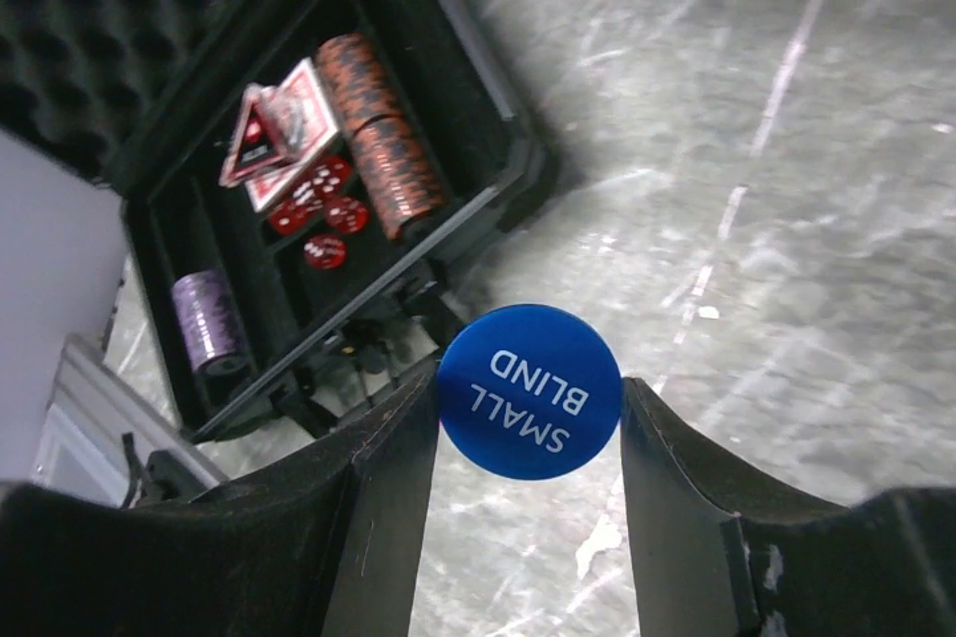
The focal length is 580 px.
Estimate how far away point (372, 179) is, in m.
0.323
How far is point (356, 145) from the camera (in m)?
0.330
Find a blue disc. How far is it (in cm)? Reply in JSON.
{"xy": [527, 377], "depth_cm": 14.7}
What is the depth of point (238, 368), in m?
0.414
